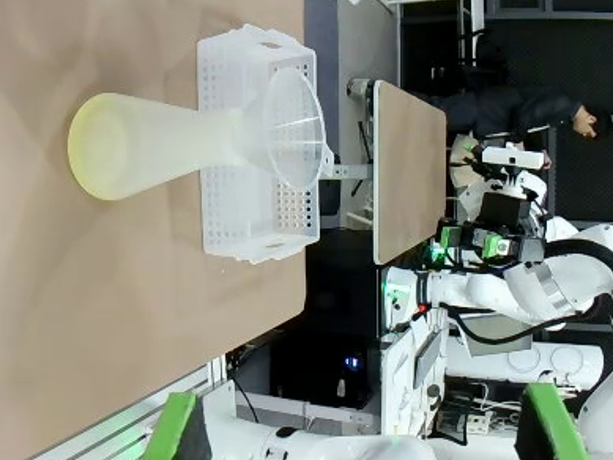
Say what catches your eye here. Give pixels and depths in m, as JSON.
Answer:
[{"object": "flask", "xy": [156, 150], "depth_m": 0.622}]

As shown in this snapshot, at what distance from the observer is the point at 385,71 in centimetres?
453.7

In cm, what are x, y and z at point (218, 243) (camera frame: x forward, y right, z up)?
(70.3, -11.0, -1.6)

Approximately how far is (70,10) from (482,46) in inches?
184.70

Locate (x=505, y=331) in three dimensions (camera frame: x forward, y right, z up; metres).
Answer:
(1.967, 0.718, -0.370)

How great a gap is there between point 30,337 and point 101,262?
113 millimetres

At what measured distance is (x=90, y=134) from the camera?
1.725 ft

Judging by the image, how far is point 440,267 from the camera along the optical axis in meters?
2.522

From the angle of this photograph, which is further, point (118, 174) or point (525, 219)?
point (525, 219)

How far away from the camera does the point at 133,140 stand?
586 millimetres

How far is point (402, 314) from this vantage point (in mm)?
1961

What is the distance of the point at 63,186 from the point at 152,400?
42.7 centimetres

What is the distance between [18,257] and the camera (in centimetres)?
44.9

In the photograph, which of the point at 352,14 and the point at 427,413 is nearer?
the point at 427,413

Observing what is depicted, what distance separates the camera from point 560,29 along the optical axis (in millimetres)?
4578

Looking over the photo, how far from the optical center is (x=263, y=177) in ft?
2.773

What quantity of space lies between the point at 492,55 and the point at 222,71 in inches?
169.91

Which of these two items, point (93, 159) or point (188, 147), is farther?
point (188, 147)
